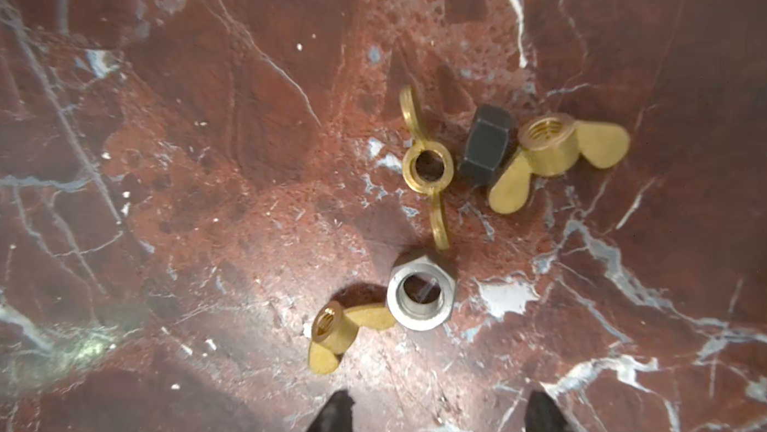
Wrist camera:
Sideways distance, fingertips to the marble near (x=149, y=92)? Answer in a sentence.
The lateral move that lines the hand up with the marble near (x=149, y=92) is 11.0 cm left.

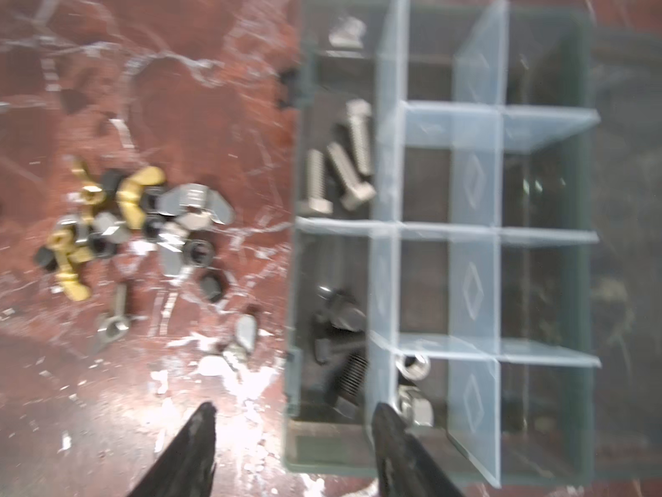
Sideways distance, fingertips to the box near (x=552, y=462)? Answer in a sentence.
The lateral move that lines the hand up with the box near (x=552, y=462) is 17.8 cm right.

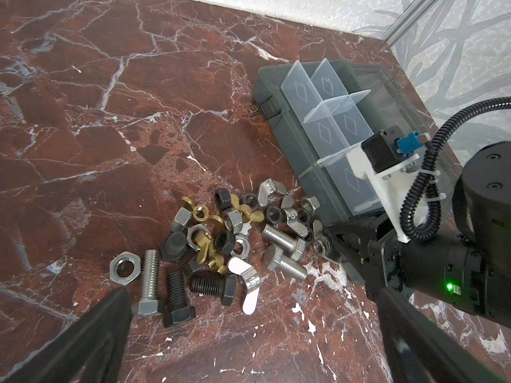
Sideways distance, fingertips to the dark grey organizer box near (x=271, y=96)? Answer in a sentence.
The lateral move that lines the hand up with the dark grey organizer box near (x=271, y=96) is 2.3 cm right.

